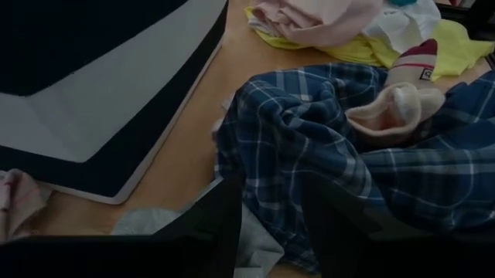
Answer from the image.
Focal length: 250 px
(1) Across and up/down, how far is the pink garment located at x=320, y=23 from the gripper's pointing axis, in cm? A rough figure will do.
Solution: 10 centimeters right / 10 centimeters up
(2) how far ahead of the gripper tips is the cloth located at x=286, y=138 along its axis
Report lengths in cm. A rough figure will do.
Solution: about 4 centimeters
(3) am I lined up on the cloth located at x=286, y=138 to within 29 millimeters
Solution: yes
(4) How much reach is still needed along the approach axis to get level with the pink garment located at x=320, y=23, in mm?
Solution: about 330 millimeters
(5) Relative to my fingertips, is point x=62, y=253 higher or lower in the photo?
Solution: lower
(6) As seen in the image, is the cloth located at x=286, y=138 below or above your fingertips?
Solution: above
